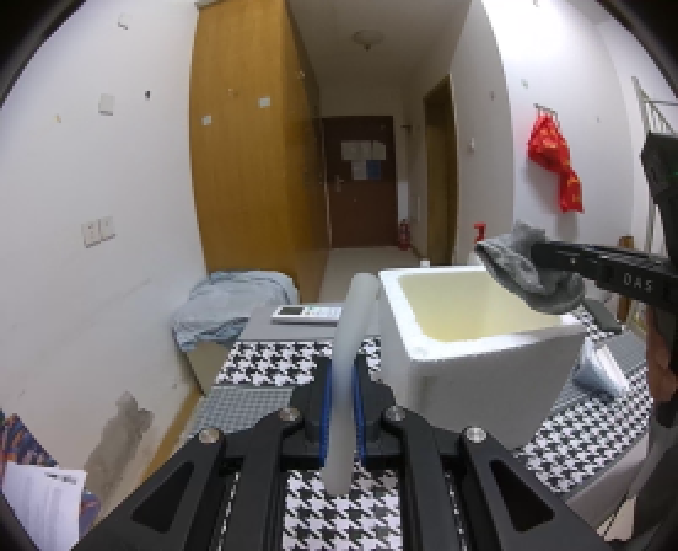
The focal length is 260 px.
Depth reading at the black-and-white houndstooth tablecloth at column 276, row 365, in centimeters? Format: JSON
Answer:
{"result_cm": 40.9}
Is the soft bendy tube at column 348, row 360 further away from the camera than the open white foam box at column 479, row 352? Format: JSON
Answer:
{"result": false}
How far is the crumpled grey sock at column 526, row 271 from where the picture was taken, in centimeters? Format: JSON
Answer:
{"result_cm": 15.7}
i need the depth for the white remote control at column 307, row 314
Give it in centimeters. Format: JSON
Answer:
{"result_cm": 53.1}
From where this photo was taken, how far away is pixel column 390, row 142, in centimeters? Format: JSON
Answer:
{"result_cm": 333.0}
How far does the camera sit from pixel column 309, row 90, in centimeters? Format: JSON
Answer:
{"result_cm": 200.0}
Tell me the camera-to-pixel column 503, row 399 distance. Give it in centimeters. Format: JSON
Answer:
{"result_cm": 17.2}
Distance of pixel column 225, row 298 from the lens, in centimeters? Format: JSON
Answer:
{"result_cm": 123.7}
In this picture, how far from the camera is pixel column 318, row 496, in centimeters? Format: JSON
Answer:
{"result_cm": 20.5}
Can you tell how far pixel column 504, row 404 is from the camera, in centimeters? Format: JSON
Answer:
{"result_cm": 17.5}
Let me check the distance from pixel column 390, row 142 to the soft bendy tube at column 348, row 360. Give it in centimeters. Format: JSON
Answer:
{"result_cm": 401.1}
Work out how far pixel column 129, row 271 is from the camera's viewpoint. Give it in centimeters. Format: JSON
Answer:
{"result_cm": 81.7}
